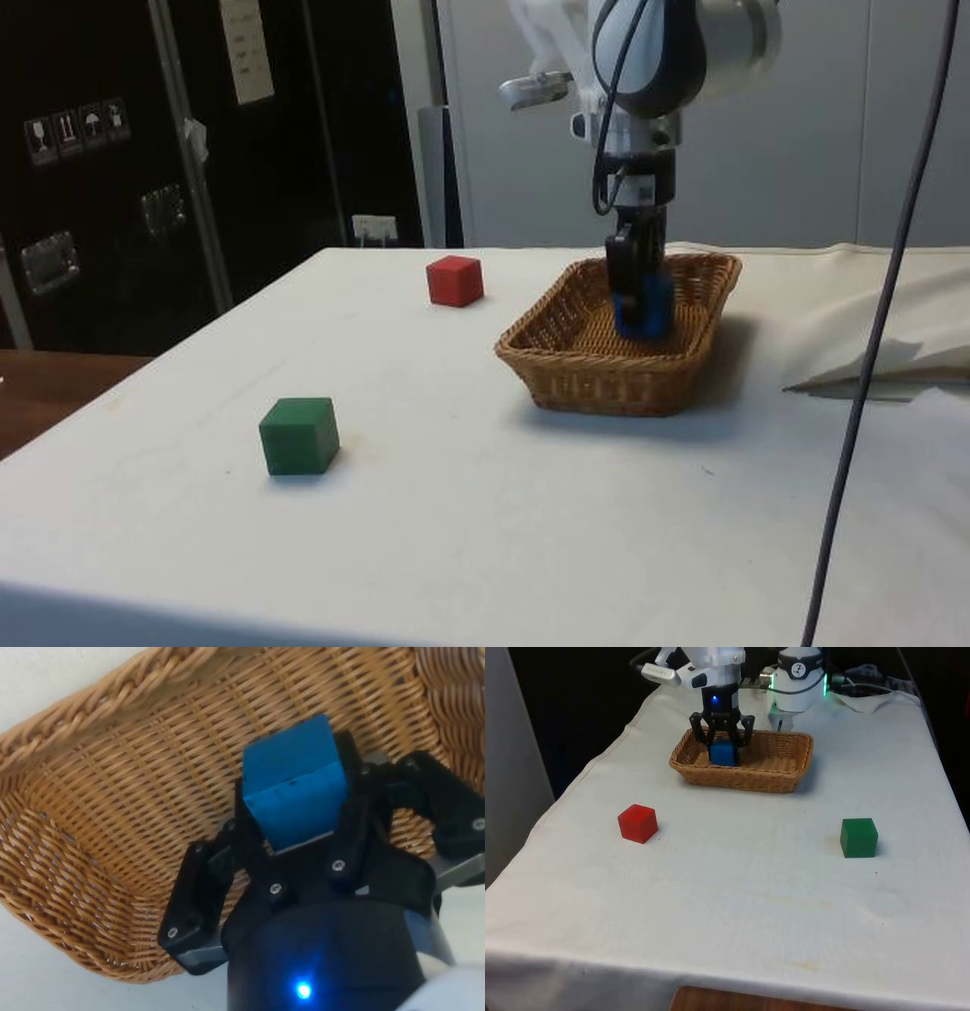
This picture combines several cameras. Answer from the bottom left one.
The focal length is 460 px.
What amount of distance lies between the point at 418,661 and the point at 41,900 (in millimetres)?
259

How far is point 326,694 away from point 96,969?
0.776ft

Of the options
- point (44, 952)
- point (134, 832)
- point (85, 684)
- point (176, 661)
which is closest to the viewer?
point (176, 661)

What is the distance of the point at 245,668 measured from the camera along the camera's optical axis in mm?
241

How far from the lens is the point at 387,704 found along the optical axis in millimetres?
253

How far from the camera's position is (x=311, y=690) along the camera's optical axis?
0.814 feet

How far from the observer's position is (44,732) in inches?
8.27

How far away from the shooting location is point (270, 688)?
0.247 metres

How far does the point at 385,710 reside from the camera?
256mm

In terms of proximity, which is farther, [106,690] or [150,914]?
[150,914]

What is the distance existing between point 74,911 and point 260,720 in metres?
0.177

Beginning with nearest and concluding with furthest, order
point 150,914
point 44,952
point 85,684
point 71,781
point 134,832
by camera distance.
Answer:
1. point 85,684
2. point 71,781
3. point 134,832
4. point 150,914
5. point 44,952

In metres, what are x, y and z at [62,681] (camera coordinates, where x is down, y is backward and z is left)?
(-0.085, -0.255, 0.099)

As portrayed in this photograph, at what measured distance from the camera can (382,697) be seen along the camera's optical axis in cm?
25.1

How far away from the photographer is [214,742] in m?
0.267

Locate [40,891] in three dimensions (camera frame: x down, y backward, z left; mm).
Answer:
(34, -294, 129)

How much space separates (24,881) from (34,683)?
0.388 ft

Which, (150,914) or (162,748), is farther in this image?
(150,914)

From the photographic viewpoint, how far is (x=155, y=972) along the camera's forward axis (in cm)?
32.6

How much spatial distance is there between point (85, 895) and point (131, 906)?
0.040m

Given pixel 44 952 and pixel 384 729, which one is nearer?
pixel 384 729

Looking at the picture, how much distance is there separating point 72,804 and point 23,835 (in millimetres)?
35

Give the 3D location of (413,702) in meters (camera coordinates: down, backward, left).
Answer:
(-0.073, -0.253, -0.092)
